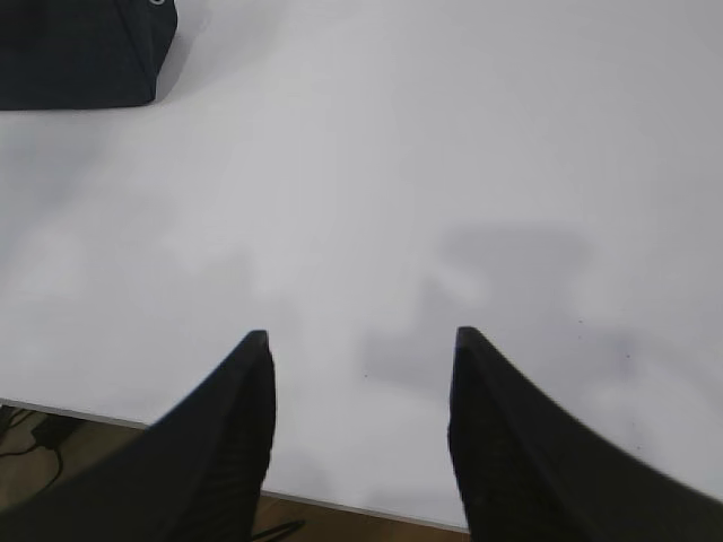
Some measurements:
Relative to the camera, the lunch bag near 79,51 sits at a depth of 45.9 cm.
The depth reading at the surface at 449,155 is 46.0 cm.
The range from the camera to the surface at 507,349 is 36.3 cm.
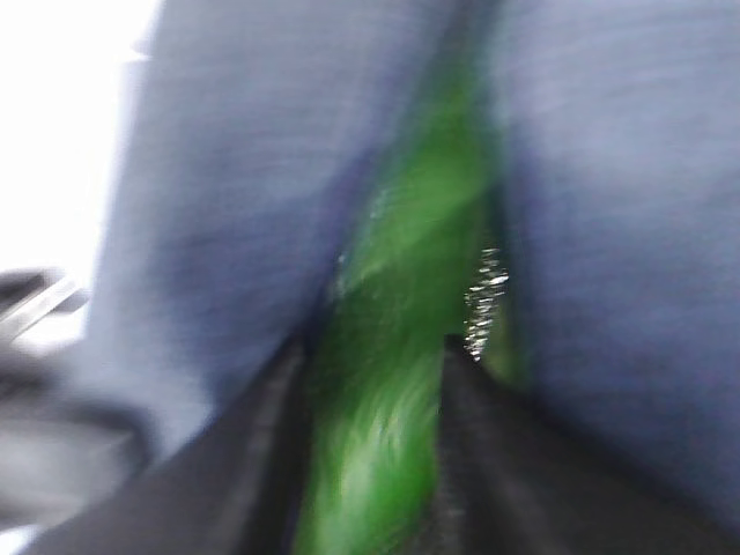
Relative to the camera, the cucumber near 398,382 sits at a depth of 10.4 cm.
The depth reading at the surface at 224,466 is 7.3 cm.
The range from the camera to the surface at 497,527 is 6.5 cm.
